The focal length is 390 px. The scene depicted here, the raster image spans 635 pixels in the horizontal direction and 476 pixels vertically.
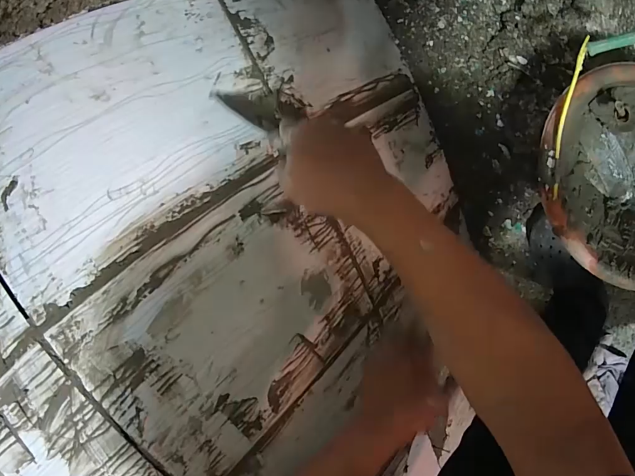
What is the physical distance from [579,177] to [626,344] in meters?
0.43

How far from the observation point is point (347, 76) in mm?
554

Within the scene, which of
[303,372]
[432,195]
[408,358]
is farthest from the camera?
[432,195]

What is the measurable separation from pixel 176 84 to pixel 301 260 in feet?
0.82

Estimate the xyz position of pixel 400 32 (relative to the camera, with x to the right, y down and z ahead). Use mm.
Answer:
(156, -386, 638)

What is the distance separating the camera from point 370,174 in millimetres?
276

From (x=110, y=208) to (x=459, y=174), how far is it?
2.111ft

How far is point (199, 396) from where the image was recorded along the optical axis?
35.8cm

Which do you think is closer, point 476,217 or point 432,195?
point 432,195

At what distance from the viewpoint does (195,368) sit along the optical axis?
35.9cm

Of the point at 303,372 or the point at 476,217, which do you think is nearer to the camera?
the point at 303,372

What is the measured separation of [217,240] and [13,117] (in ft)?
0.80

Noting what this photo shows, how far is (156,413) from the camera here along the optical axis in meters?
0.32

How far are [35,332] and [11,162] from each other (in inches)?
5.94

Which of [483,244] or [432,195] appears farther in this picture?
[483,244]

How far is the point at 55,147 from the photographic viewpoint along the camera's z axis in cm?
28.3

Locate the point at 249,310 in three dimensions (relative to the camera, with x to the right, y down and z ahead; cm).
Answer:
(-7.4, 7.9, 41.2)

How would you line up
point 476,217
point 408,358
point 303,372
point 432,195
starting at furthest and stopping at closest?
1. point 476,217
2. point 432,195
3. point 303,372
4. point 408,358

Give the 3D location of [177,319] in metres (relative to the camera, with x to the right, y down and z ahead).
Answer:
(-0.137, 0.078, 0.353)

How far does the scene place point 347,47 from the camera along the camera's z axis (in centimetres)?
56.2

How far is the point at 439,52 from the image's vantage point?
62.7 cm

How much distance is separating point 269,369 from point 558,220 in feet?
1.37

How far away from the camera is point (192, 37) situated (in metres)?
0.38
